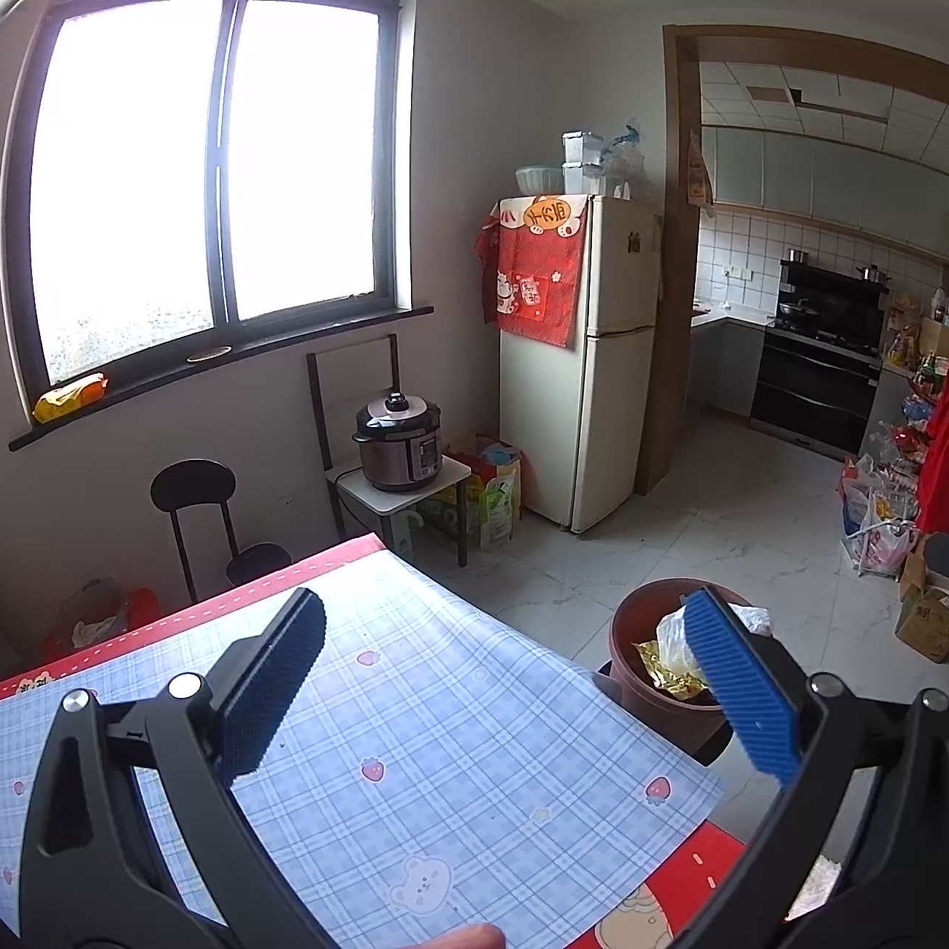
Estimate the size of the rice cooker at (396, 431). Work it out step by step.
Real size ≈ 32.3 cm
Endpoints: (395, 390), (398, 490)
Apparent size = √((398 - 395)² + (490 - 390)²) = 100 px
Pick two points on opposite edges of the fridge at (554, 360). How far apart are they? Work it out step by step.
Real size ≈ 64.6 cm
Endpoints: (500, 354), (649, 371)
Apparent size = √((649 - 500)² + (371 - 354)²) = 150 px
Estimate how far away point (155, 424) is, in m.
1.026
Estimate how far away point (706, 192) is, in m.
1.549
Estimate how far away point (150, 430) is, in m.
1.018
